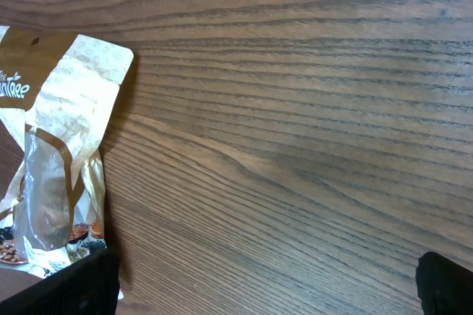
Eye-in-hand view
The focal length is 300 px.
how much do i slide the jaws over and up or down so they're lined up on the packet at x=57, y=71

Left 152 mm, up 40 mm.

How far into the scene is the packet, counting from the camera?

203 mm.

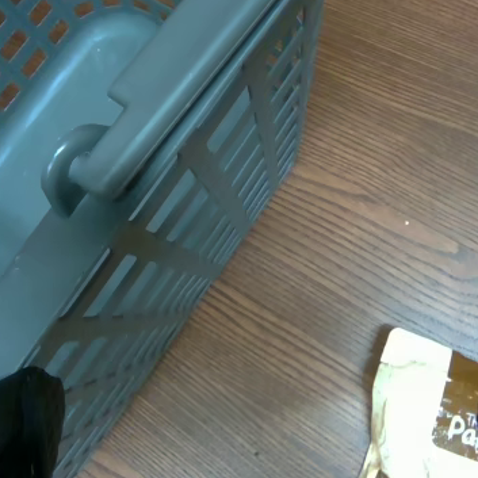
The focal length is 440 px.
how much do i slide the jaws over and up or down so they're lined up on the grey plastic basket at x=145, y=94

Left 23 mm, up 59 mm.

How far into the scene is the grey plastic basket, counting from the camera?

89 mm.

